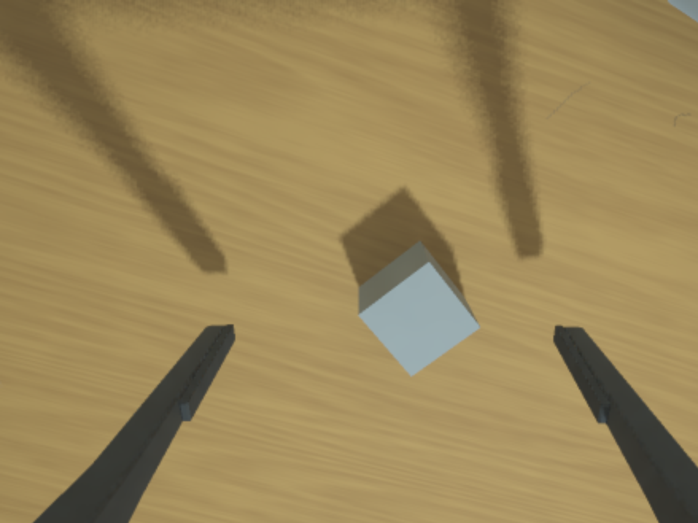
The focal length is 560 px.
<question>Lateral shift needed to align the end effector with the block, in cm? Reply in plain English.</question>
<answer>Around 0.6 cm right.</answer>
<question>Fingertips to the spot at pixel (0, 73), what's the distance, in cm? Reply in plain English.</question>
<answer>Close to 13.2 cm.</answer>
<question>How far is the spot at pixel (3, 401) beyond where the jaws currently end, along the gripper axis, in cm? Reply in plain English.</question>
<answer>Around 1.4 cm to go.</answer>
<question>how should the end effector move to reach the spot at pixel (356, 58), relative to itself
Answer in cm. Reply in plain English.</question>
<answer>1.1 cm left, 7.3 cm up and 2.9 cm forward to get there.</answer>
<question>Which way should I jog the tool to line it up with the spot at pixel (3, 401), left or right? Reply in plain English.</question>
<answer>Left, that's it.</answer>
<question>Measure how far the block sits above or below the gripper's centerline in the wrist view. Answer in cm. Reply in plain English.</question>
<answer>Go 0.8 cm up.</answer>
